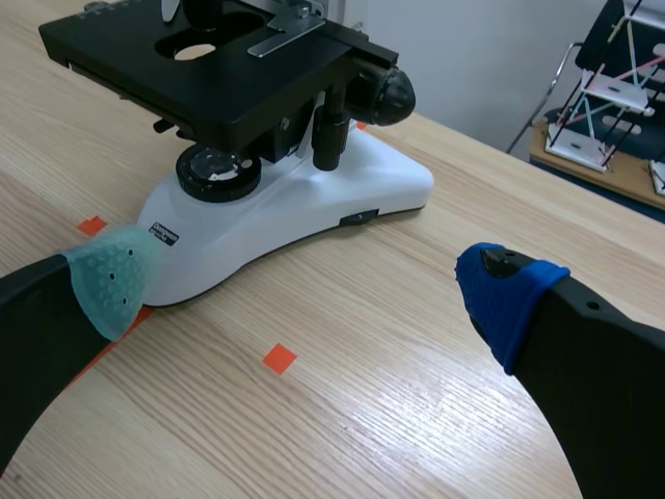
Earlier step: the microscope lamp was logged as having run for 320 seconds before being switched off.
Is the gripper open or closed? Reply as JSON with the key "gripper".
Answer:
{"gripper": "open"}
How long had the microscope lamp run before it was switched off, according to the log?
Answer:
320 seconds
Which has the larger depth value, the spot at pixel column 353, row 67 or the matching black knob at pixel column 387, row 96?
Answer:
the matching black knob at pixel column 387, row 96
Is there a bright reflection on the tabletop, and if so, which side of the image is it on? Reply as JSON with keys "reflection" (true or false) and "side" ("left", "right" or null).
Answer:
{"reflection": true, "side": "right"}
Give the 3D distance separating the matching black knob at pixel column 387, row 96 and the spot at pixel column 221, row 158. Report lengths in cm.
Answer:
13.9 cm
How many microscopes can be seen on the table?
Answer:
One microscope
